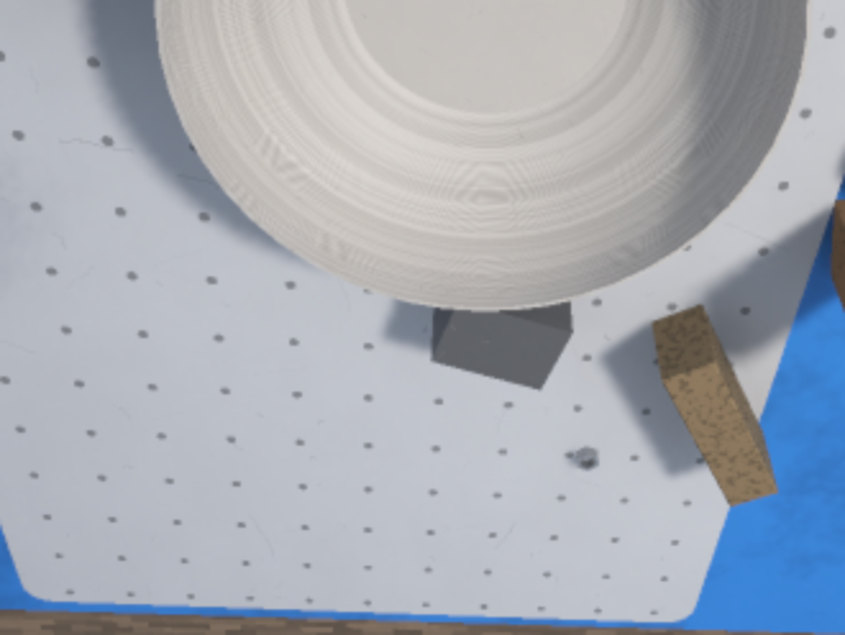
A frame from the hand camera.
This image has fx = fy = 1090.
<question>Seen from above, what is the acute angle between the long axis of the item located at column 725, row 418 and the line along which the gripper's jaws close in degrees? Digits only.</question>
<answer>64</answer>
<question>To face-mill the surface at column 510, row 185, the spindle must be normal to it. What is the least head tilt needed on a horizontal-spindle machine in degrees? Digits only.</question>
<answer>57</answer>
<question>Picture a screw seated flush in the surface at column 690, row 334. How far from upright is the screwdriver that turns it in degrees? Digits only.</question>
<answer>90</answer>
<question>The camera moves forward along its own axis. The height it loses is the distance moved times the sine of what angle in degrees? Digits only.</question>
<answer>49</answer>
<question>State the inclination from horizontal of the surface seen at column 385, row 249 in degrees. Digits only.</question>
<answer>69</answer>
